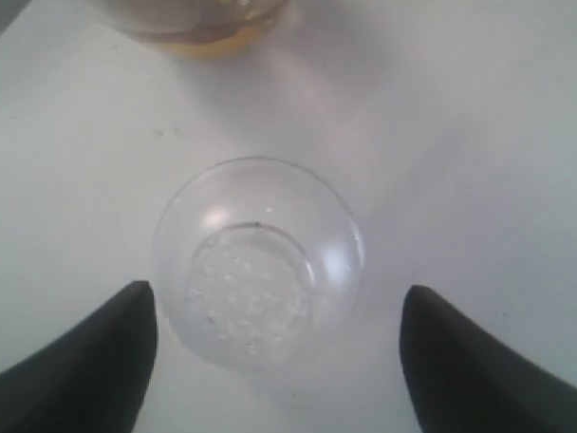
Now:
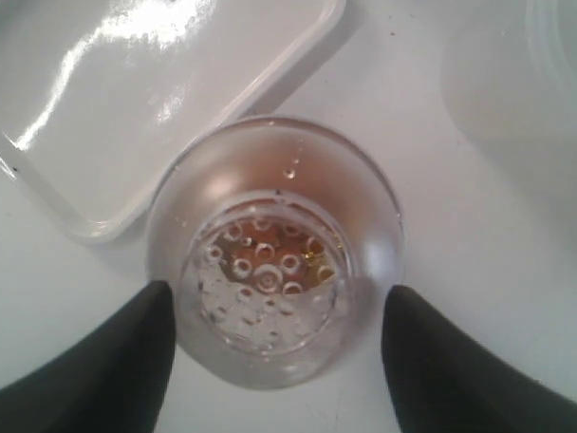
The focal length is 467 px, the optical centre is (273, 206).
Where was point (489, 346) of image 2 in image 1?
[532, 183]
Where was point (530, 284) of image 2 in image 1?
out of view
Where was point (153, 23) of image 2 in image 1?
out of view
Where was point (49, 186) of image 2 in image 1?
out of view
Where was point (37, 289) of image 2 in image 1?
out of view
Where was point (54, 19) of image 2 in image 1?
out of view
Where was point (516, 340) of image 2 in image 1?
[573, 173]
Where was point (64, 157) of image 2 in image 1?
out of view
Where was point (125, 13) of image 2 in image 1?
out of view
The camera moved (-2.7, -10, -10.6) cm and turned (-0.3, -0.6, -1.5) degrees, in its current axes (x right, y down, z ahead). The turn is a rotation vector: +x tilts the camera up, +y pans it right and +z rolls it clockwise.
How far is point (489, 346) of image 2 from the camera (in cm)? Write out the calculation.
In image 1: (532, 183)
Lens distortion: small
With the camera's turn undone = (532, 183) rotated by (0.3, 0.6, 1.5) degrees = (539, 187)
Shift in y = 187 - 346 = -159 px
Pixels from centre = 187 - 206 = -19 px
Depth = (focal length * move down - pixels from centre * move ahead) / shift = (467 * (-10) - (-19) * (-10.6)) / (-159) = (-4670 - 201.4) / (-159) = -4871.4 / (-159) = 30.6 cm
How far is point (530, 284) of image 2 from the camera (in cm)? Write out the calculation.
In image 1: out of view, so can't triangulate
Depth ≈ 30.6 cm
